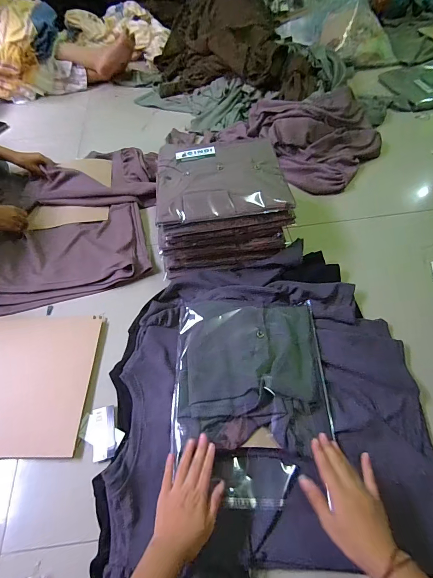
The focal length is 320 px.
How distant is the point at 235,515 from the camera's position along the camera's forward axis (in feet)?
1.558

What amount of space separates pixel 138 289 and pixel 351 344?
464 mm

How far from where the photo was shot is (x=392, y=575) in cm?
34.0

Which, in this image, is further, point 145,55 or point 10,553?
point 145,55

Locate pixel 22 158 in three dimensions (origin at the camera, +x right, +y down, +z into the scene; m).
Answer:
(-0.570, -0.383, 0.913)

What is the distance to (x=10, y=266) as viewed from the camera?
759 millimetres

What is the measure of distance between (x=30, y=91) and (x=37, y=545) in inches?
60.41

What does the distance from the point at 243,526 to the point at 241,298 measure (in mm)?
391

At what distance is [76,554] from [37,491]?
0.385ft

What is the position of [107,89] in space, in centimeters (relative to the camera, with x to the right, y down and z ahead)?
(-47.2, -85.7, 135.7)

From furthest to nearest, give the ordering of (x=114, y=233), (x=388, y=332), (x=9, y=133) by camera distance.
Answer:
(x=9, y=133), (x=114, y=233), (x=388, y=332)

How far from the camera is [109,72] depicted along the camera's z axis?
130.8cm

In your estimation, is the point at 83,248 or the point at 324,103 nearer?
the point at 83,248

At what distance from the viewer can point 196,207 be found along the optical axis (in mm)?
634

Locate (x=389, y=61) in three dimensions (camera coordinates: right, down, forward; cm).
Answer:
(71.8, -94.9, 135.7)

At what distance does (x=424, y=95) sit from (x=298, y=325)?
3.762 ft

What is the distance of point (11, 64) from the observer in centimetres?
116.7

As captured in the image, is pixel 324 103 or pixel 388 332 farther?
pixel 324 103

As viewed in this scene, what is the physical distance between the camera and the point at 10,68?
1.177 m

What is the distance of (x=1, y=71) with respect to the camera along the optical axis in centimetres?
118.6

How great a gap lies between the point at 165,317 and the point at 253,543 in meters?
0.394

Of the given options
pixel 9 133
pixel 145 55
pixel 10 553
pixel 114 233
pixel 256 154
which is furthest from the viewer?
pixel 145 55

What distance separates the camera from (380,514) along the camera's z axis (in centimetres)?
39.4
